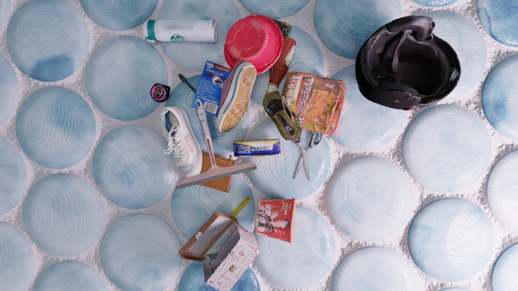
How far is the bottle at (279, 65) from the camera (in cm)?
114.5
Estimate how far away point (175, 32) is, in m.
1.11
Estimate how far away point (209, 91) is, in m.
1.15
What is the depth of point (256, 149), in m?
1.12
